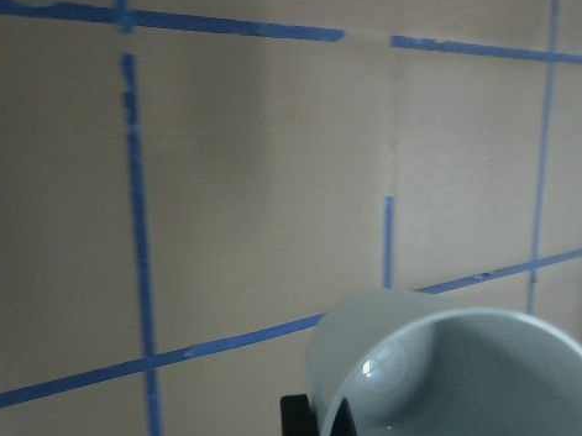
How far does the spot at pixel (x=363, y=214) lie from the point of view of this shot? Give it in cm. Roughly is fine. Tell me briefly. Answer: The distance from the camera to the spot at pixel (x=363, y=214) is 51 centimeters.
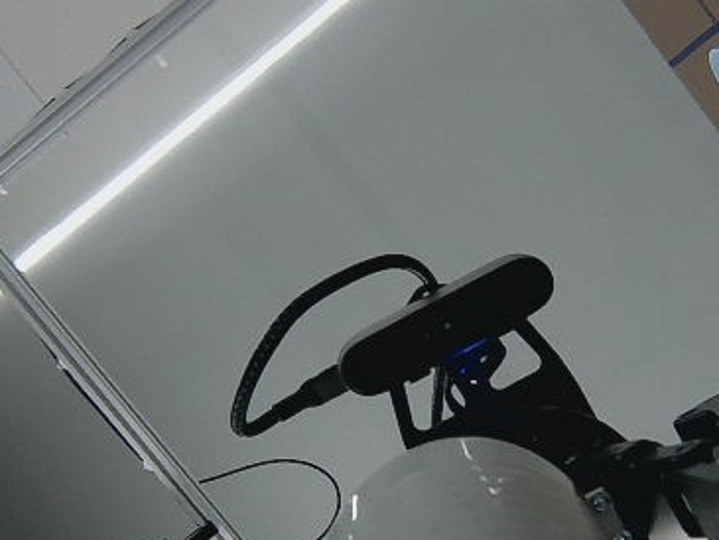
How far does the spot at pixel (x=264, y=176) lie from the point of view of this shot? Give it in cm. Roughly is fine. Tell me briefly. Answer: The distance from the camera to the spot at pixel (x=264, y=176) is 248 centimeters.
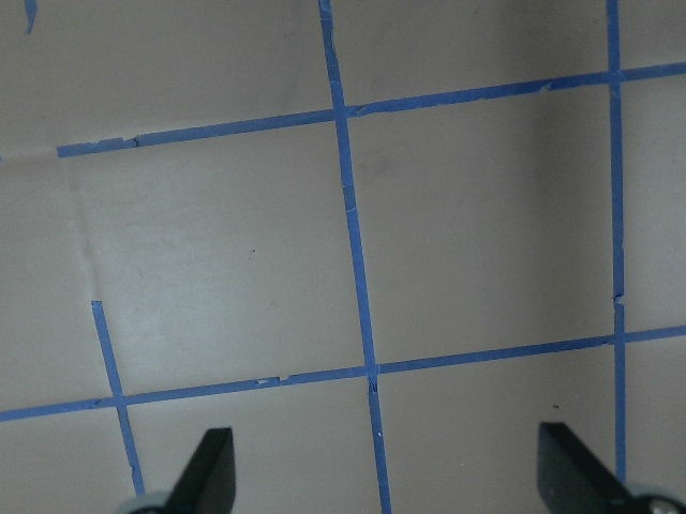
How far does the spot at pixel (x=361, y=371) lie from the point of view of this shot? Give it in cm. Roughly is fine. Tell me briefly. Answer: The distance from the camera to the spot at pixel (x=361, y=371) is 48 centimeters.
